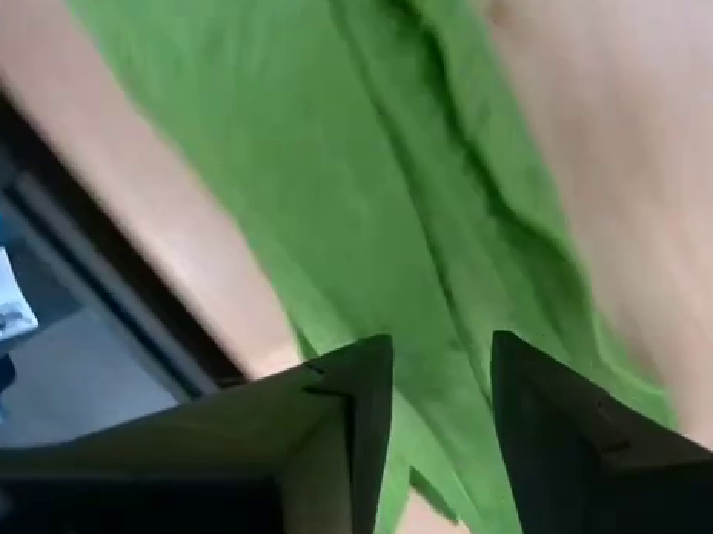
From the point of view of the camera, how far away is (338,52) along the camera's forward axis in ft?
0.390

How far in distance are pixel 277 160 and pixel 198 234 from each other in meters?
0.039

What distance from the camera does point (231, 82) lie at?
129 millimetres

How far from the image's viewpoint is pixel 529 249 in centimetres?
13.1

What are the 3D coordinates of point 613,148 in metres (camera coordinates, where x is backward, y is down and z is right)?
(-0.119, -0.030, 0.064)

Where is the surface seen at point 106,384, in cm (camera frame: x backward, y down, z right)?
(-19.3, 4.4, -9.4)

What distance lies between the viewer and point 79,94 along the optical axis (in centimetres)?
14.2

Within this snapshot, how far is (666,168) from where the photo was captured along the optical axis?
4.66 inches

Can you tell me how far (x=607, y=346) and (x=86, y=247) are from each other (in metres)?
0.162

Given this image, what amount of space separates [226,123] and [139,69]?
0.087ft

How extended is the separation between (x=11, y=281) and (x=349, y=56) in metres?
0.132

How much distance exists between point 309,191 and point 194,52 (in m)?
0.045

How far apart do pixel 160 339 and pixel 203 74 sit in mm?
91

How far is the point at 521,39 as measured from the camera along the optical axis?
112 millimetres

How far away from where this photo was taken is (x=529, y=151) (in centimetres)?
12.0

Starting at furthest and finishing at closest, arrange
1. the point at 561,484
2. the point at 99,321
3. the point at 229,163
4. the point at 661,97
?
the point at 99,321
the point at 229,163
the point at 661,97
the point at 561,484

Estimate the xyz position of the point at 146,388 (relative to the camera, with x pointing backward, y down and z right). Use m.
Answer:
(-0.189, 0.045, -0.077)

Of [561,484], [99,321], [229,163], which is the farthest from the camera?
[99,321]

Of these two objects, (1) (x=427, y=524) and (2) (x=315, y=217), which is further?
(1) (x=427, y=524)

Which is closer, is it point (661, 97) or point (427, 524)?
point (661, 97)

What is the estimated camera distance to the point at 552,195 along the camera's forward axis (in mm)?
125

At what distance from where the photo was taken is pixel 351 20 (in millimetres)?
115

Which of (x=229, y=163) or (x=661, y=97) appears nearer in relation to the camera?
(x=661, y=97)
